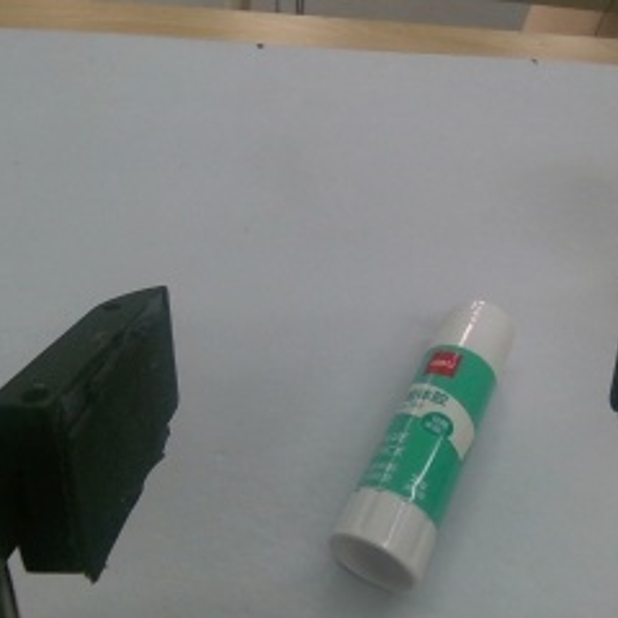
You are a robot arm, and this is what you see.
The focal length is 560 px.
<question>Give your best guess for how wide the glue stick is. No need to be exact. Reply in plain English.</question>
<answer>Measured across, the glue stick comes to 2 cm.</answer>
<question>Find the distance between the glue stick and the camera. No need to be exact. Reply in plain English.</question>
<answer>Measured from the camera, the glue stick is 14 cm away.</answer>
